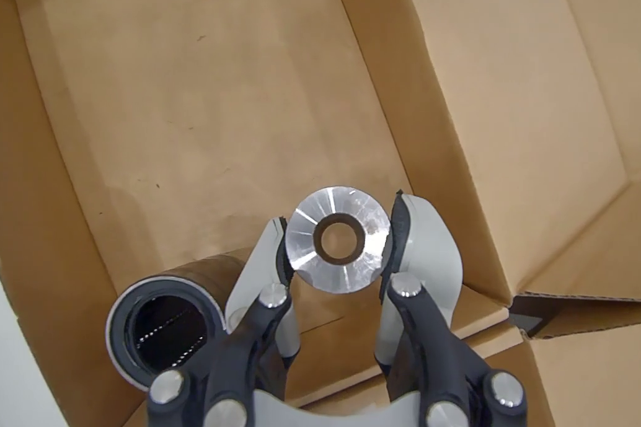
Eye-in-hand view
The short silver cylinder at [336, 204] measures 37 mm across.
